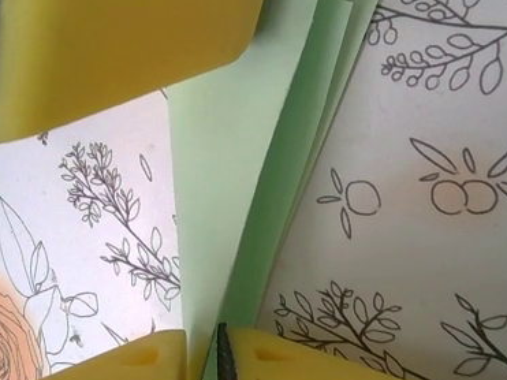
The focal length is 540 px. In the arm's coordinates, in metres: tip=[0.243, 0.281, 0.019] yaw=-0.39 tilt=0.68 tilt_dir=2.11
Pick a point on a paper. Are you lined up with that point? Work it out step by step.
Paper: pixel (455, 254)
Going straight down, the gripper lands at: (213, 347)
Offset right in the picture: about 0.039 m
Offset up in the picture: about 0.019 m
Picture right, in the arm's axes = (cos(yaw), sin(yaw)) = (cos(-0.39), sin(-0.39)) = (0.925, -0.380)
Picture up, in the arm's axes = (-sin(yaw), cos(yaw)) = (0.380, 0.925)
Move = offset right * picture right + offset up * picture up = 0.039 * (0.925, -0.380) + 0.019 * (0.380, 0.925) = (0.043, 0.003) m
Target = tip + move = (0.243, 0.281) + (0.043, 0.003) = (0.286, 0.284) m
Distance to move = sqrt(0.043^2 + 0.003^2) = 0.043 m
Lined up (within 0.02 m)? 0.043 >= 0.02, so no
